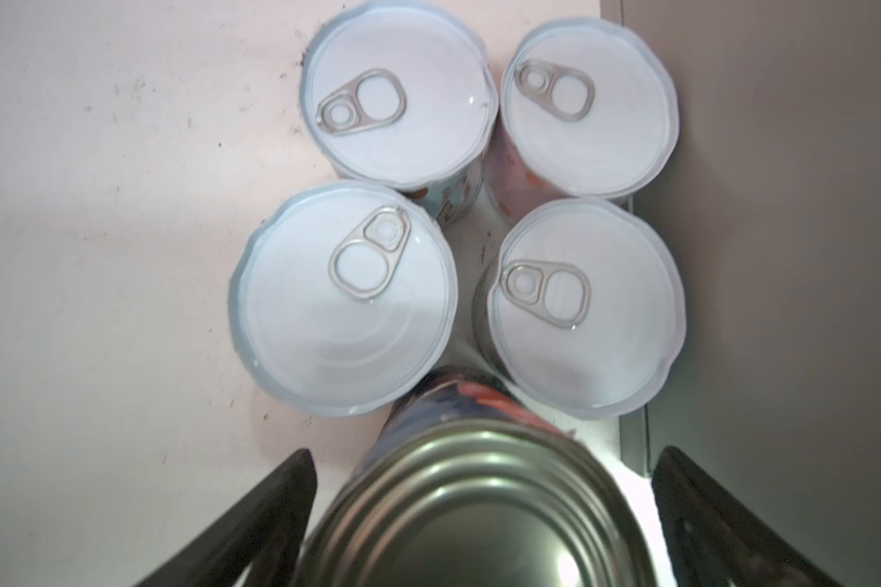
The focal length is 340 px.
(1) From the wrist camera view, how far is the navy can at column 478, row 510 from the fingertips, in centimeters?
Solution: 2.6 centimeters
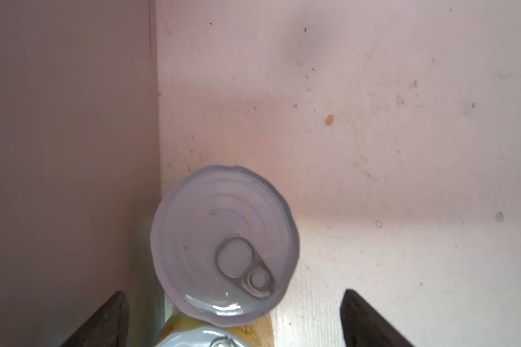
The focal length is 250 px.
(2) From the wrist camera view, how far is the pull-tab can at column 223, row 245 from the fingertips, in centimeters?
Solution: 3.3 centimeters
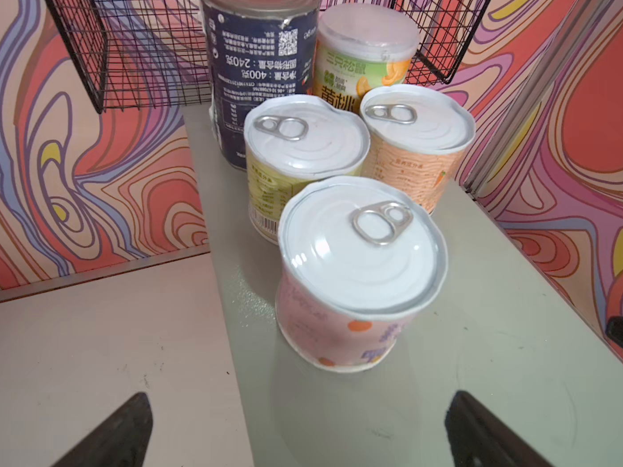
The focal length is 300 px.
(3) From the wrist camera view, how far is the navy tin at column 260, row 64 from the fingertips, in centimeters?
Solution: 17.8 centimeters
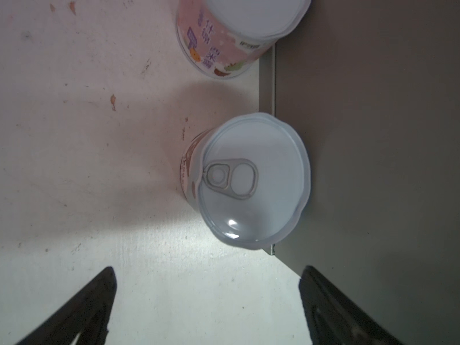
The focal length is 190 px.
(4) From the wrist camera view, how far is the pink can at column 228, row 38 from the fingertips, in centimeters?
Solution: 12.5 centimeters
